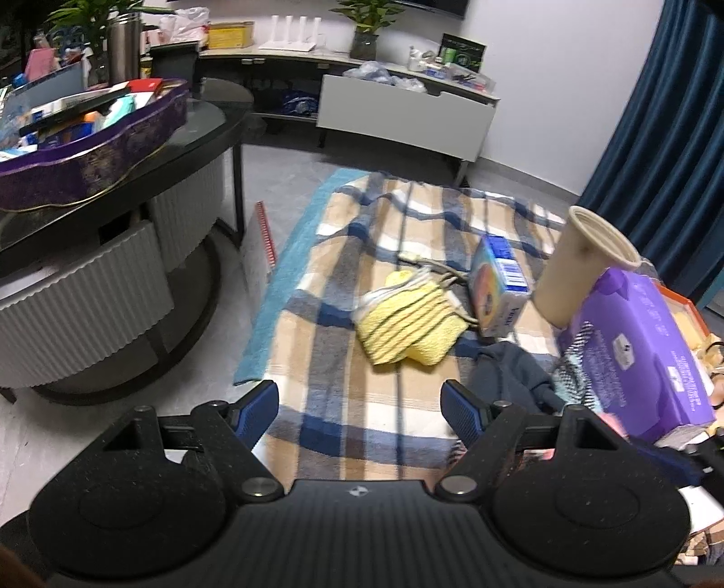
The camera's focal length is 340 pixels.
what depth is the spot at column 178, row 152 at
=> 31.4 cm from the camera.
Which object, the spot at column 626, row 226 or the spot at column 317, row 194, has more distance to the camera?
=> The spot at column 626, row 226 is further.
From this vantage point, how far off is the spot at column 281, row 144?
=> The spot at column 281, row 144 sits about 138.0 cm away.
Tell me if the spot at column 202, row 343 is beyond 150 cm from the camera.
=> no
